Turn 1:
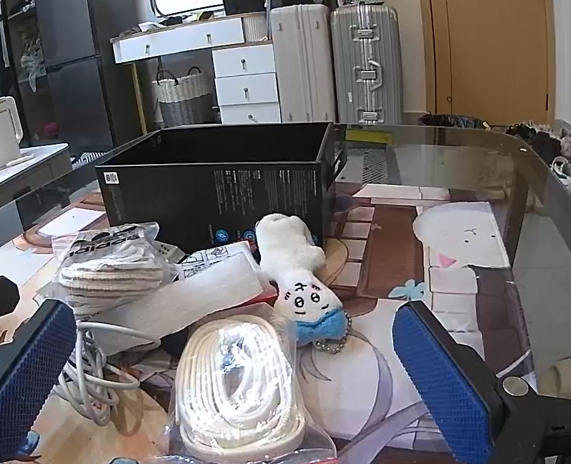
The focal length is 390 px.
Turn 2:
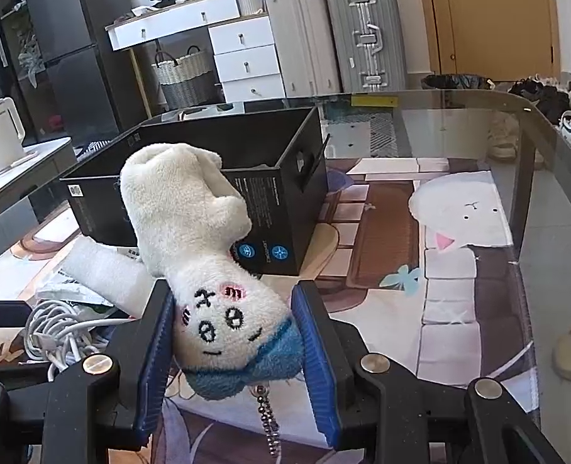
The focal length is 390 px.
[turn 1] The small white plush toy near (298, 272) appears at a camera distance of 0.2 meters.
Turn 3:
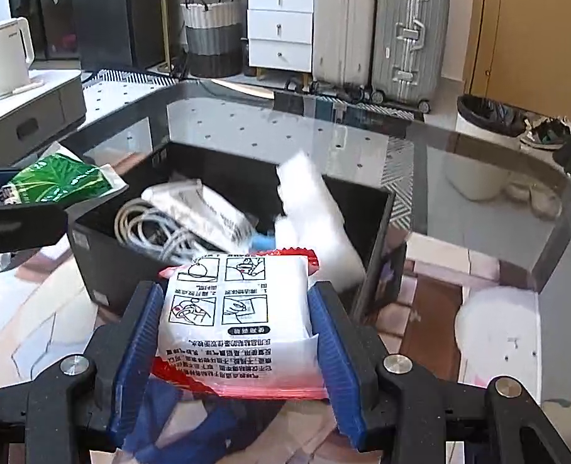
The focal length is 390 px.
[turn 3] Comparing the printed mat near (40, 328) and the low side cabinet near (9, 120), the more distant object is the low side cabinet.
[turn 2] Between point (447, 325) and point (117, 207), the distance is 0.2 meters.
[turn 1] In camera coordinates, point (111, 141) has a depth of 2.3 meters.
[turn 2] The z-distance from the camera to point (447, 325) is 0.2 meters.
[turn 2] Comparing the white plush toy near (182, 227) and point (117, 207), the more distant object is point (117, 207).
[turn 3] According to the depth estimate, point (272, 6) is 1.7 meters from the camera.
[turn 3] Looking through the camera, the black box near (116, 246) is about 0.2 meters away.
